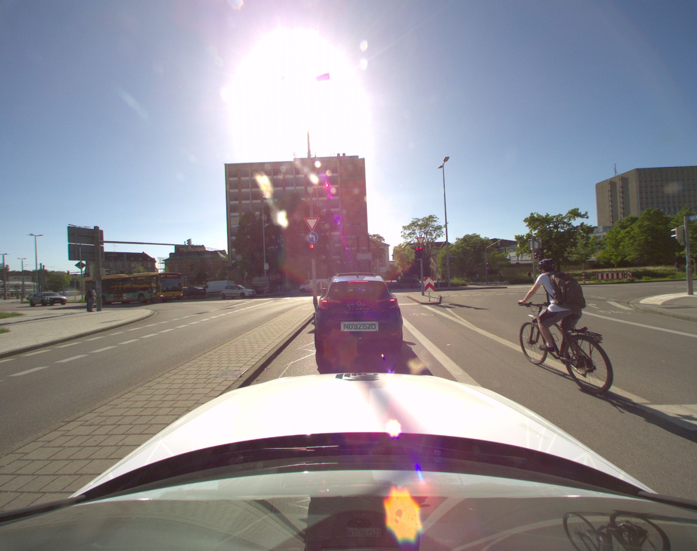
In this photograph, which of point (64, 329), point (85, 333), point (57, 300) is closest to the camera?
point (85, 333)

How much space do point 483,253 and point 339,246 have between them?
4659cm

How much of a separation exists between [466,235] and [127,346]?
47.5 metres

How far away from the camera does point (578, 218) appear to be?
43858 mm

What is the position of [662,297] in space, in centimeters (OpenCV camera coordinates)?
(1359, 102, 1146)

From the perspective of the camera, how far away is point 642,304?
33.4ft

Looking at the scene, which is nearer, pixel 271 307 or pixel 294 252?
pixel 271 307

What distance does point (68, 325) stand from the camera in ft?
37.8

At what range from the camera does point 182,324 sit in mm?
9672

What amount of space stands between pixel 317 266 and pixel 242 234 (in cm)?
1694

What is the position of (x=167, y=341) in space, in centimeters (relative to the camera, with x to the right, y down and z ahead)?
(-488, 176, 687)

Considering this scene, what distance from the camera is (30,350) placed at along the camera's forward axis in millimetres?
6858

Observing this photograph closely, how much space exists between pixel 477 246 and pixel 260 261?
40.0m

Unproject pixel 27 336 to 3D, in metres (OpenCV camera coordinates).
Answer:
(-11.16, 2.12, 8.93)

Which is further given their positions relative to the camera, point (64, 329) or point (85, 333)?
point (64, 329)

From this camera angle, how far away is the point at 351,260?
7973cm

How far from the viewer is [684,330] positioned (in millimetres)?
6434

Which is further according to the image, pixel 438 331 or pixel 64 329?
pixel 64 329

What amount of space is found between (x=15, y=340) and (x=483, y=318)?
15.1m

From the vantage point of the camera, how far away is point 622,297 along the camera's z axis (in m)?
12.4

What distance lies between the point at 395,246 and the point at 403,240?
5.97m

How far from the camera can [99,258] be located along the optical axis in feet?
63.7

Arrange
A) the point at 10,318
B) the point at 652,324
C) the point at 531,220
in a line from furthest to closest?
the point at 531,220, the point at 10,318, the point at 652,324
